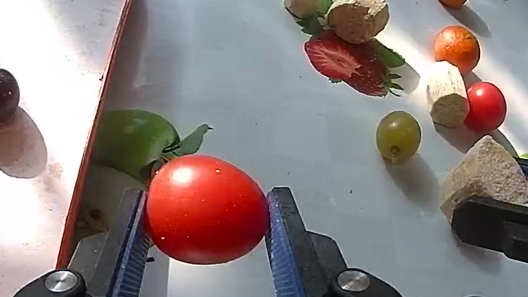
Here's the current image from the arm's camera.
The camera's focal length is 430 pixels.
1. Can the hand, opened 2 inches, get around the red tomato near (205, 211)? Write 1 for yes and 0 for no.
1
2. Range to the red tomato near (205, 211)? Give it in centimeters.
10.6
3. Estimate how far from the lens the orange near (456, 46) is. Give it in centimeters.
25.7
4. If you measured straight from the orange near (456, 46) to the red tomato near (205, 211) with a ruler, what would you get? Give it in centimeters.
23.7
